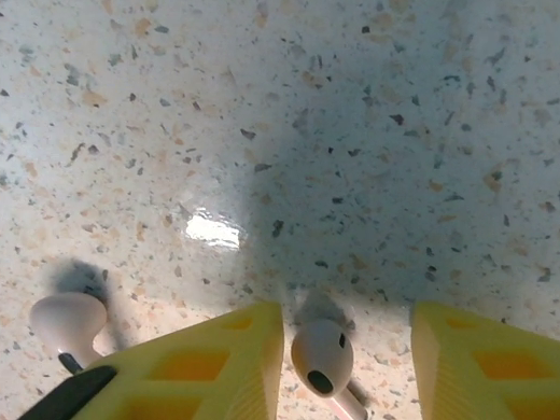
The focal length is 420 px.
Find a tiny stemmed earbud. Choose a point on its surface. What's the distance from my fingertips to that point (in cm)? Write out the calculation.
Where the fingertips would meet: at (347, 322), depth ~ 9.3 cm
Tiny stemmed earbud: at (67, 320), depth ~ 9.5 cm
Ahead = object depth - fingertip depth = 9.5 - 9.3 = 0.2 cm
Right of the fingertips ~ -6.4 cm
Down from the fingertips ~ 0.1 cm
Total distance = sqrt(ahead**2 + right**2 + down**2) = sqrt(0.2**2 + (-6.4)**2 + 0.1**2) = 6.4 cm
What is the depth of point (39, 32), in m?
0.09
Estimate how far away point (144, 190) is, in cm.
9.4
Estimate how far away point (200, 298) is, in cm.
10.1
